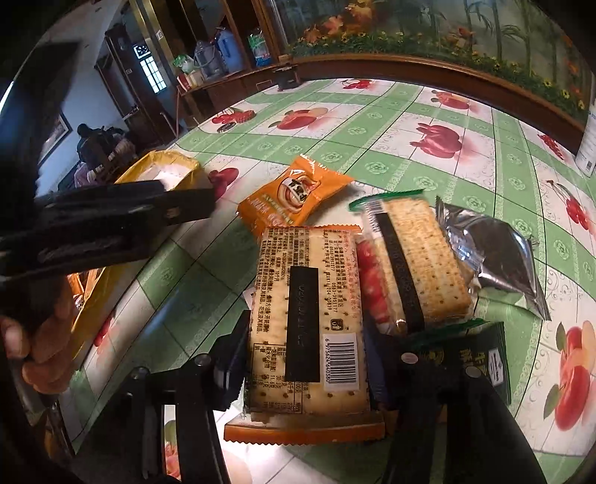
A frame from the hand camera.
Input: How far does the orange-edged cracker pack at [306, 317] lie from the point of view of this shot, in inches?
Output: It's roughly 4.2 in from the lens.
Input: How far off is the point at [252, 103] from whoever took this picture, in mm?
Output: 422 mm.
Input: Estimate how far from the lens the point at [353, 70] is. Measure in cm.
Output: I'd estimate 84.8 cm.
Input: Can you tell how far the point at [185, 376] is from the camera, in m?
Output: Roughly 0.064 m.
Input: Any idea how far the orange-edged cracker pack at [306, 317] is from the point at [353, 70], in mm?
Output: 1240 mm
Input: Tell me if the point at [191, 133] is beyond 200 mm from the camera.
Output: yes
